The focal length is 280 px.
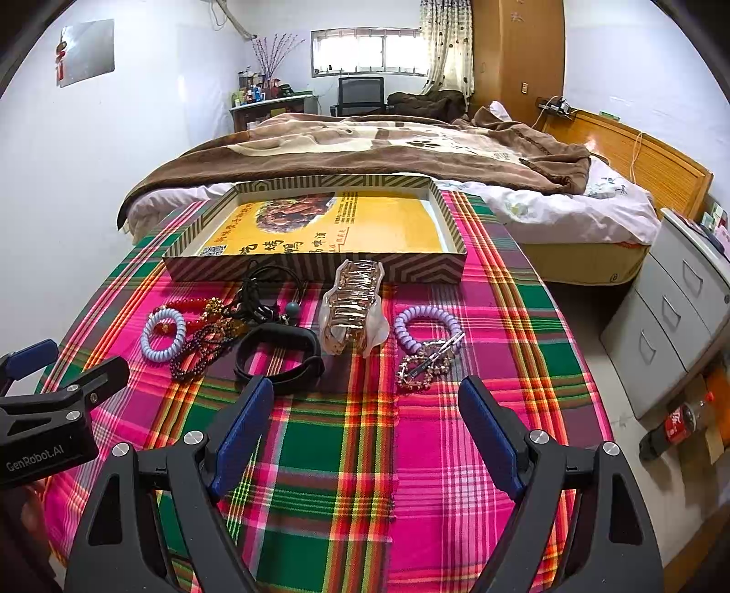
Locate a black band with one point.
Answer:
[278, 361]

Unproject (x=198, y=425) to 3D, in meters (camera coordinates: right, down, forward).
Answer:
(-0.114, 0.083, 0.158)

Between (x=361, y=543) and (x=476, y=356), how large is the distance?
154 mm

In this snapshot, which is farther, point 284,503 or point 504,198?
point 504,198

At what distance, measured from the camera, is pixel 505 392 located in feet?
0.58

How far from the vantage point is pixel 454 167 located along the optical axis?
76.1cm

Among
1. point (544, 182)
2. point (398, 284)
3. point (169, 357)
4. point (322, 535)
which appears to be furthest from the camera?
point (544, 182)

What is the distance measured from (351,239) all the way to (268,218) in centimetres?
13.9

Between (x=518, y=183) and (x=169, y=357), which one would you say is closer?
(x=169, y=357)

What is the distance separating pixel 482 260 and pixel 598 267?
2.310 feet

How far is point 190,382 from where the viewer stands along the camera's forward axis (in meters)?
0.18

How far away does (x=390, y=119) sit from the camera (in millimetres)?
1586

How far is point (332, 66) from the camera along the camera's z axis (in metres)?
1.99

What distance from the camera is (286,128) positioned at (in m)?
1.03

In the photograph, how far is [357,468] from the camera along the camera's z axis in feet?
0.47

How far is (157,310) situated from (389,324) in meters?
0.23

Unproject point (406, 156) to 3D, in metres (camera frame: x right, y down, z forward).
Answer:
(0.142, -0.484, 0.807)

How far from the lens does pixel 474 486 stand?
0.427 feet

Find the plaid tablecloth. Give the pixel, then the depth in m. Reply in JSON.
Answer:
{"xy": [347, 456], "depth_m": 0.150}

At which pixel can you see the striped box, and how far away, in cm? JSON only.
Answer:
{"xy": [315, 267], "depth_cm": 25.6}
